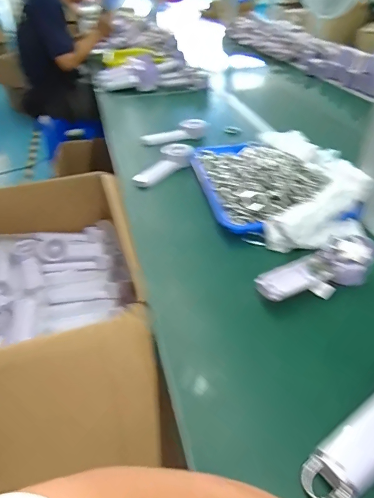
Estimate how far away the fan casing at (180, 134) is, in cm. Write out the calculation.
Edges: (140, 137), (207, 128)
Real size ≈ 18.4 cm
Apparent size = √((207 - 140)² + (137 - 128)²) = 68 px
Focal length ≈ 380 px
Distance from the camera = focal length × real size / apparent size = 380 × 18.4 / 68 = 102.8 cm
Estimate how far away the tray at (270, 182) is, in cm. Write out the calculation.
Edges: (198, 181), (327, 181)
Real size ≈ 26.0 cm
Apparent size = 327 - 198 = 129 px
Distance from the camera = focal length × real size / apparent size = 380 × 26.0 / 129 = 76.6 cm
